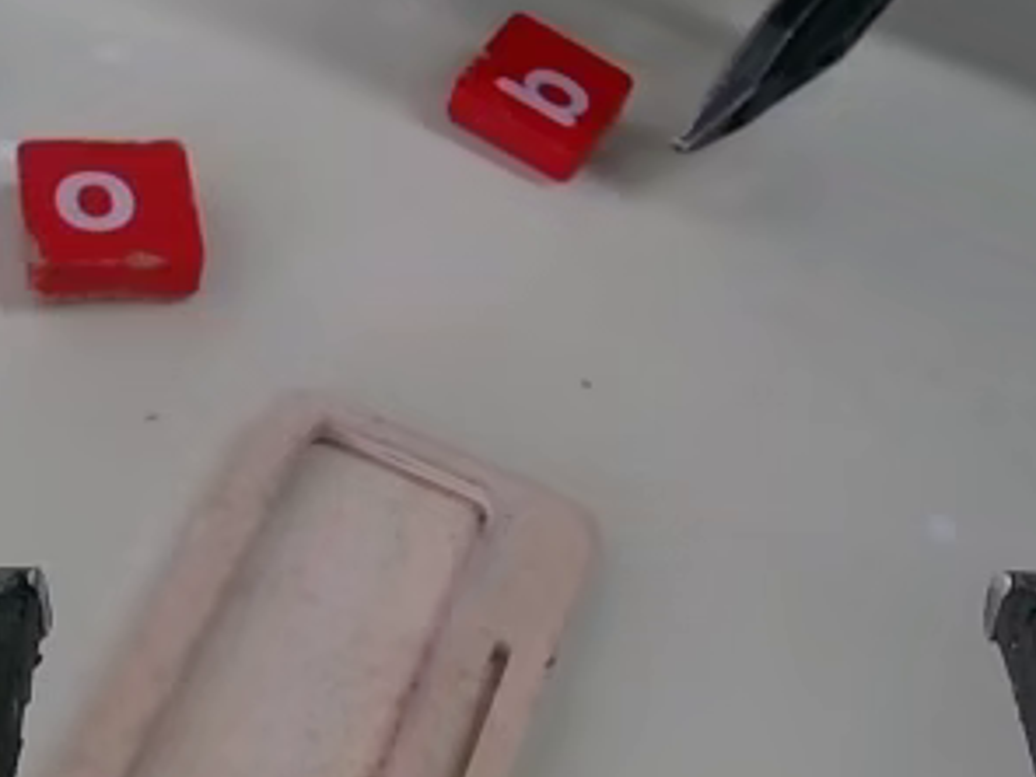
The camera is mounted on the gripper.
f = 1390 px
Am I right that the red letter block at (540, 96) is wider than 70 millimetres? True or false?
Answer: False
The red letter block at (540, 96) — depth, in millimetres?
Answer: 276
